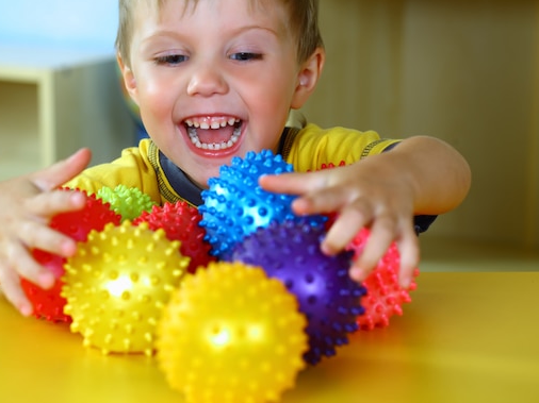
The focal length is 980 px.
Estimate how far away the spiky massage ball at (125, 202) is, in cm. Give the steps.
Opposite edges: (102, 186), (137, 217)
True span ≈ 3.9 cm
Span in pixels = √((137 - 102)² + (217 - 186)²) = 47 px
Depth = focal length · true span / span in pixels = 980 · 3.9 / 47 = 81.3 cm
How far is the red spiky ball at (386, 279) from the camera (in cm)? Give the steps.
Opposite edges: (365, 228), (378, 327)
True span ≈ 7.0 cm
Span in pixels = √((378 - 365)² + (327 - 228)²) = 100 px
Depth = focal length · true span / span in pixels = 980 · 7.0 / 100 = 68.6 cm
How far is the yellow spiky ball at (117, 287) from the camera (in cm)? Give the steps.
Opposite edges: (126, 220), (126, 353)
True span ≈ 8.4 cm
Span in pixels = 353 - 220 = 133 px
Depth = focal length · true span / span in pixels = 980 · 8.4 / 133 = 61.9 cm
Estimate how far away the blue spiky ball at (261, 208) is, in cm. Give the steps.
Opposite edges: (211, 251), (326, 218)
True span ≈ 8.5 cm
Span in pixels = √((326 - 211)² + (251 - 218)²) = 120 px
Depth = focal length · true span / span in pixels = 980 · 8.5 / 120 = 69.4 cm
